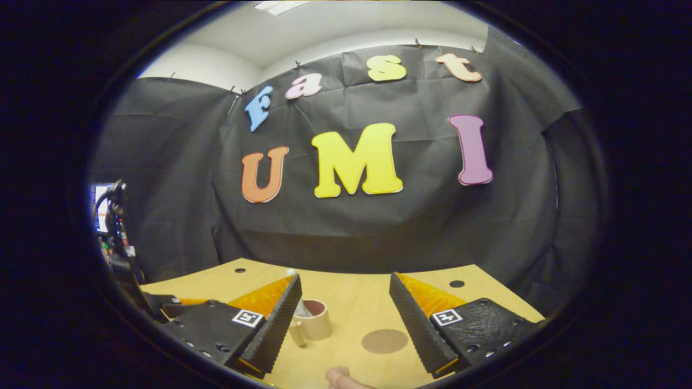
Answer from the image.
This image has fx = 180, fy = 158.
**Question:** Out of point (438,162) and point (218,178), which is closer in?
**Answer:** point (438,162)

**Question:** Out of point (380,146) and point (440,177), which is closer in?
**Answer:** point (440,177)

**Question:** Out of point (425,170) and point (232,254), which is closer in?
**Answer:** point (425,170)

**Question:** How far apart, point to point, are point (438,162) and point (425,170) (inches)? Number only.
**Answer:** 2.5

**Question:** Give me the depth of point (320,264). (in inches) Number only.
**Answer:** 26.8

**Question:** So how far is point (232,254) from point (320,264) (inches)? Number only.
**Answer:** 25.3

